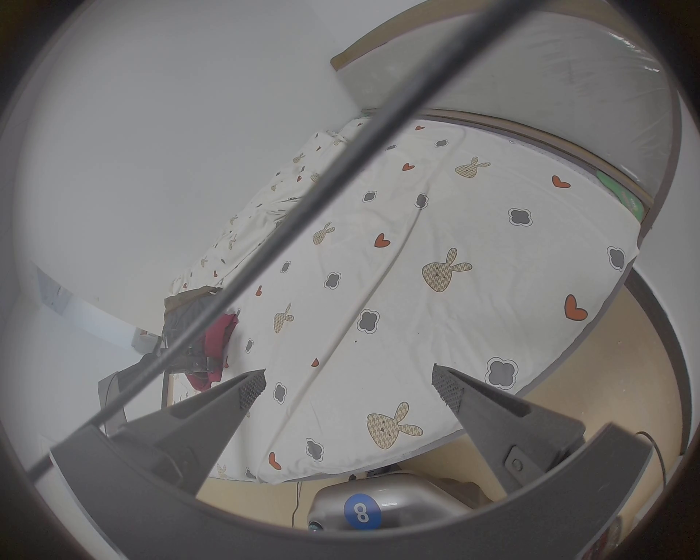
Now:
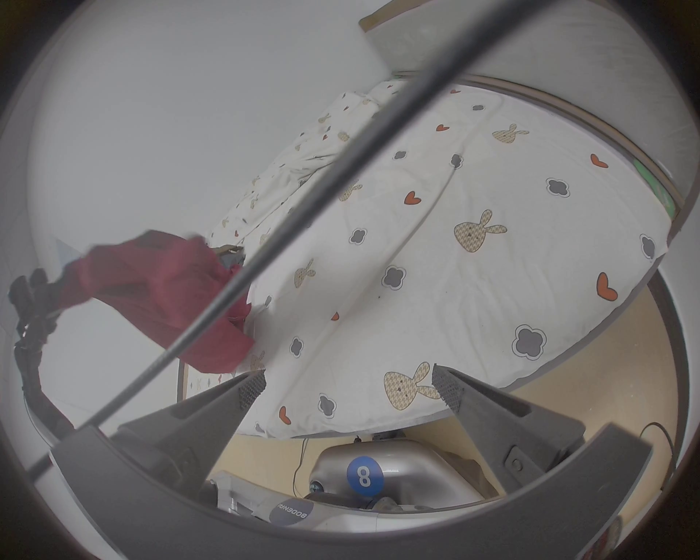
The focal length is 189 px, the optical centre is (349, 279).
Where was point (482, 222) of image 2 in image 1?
[448, 261]
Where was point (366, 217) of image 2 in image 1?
[339, 261]
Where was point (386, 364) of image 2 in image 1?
[367, 406]
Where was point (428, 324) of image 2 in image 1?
[404, 365]
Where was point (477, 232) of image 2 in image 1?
[444, 272]
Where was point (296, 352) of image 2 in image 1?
[280, 398]
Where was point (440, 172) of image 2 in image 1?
[407, 213]
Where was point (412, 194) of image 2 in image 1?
[382, 236]
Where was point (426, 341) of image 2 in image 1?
[403, 382]
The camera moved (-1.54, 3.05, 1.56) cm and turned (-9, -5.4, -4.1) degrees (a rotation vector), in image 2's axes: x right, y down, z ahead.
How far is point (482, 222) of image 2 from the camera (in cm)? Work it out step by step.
In image 1: (448, 261)
Lens distortion: too large to triangulate
Estimated depth: about 26.8 cm
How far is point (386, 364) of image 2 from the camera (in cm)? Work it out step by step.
In image 1: (367, 406)
Lens distortion: too large to triangulate
Estimated depth: about 28.3 cm
